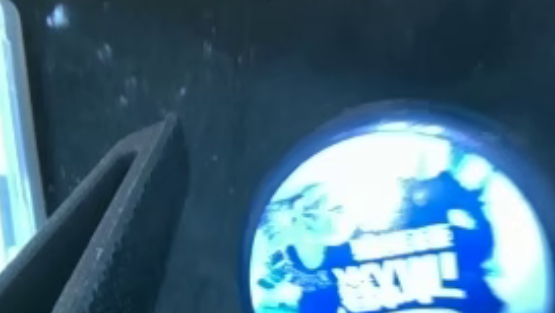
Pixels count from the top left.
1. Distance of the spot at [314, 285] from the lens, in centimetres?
10.0 centimetres
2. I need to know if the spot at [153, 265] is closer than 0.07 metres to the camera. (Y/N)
N
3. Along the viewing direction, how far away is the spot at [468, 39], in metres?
0.155 metres
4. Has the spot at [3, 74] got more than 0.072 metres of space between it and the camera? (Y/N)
Y
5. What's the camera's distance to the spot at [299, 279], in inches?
4.0 inches
